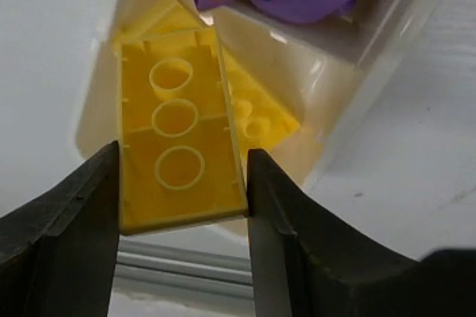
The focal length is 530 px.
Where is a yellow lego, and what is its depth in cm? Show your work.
Location: (181, 155)
Endpoints: (119, 137), (229, 121)
Size in pixels = √((229 - 119)² + (137 - 121)²) = 111 px
Physical size ≈ 3.0 cm
Depth = focal length · physical size / size in pixels = 530 · 3.0 / 111 = 14.3 cm
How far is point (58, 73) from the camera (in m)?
0.29
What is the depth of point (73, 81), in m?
0.29
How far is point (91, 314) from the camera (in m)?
0.10
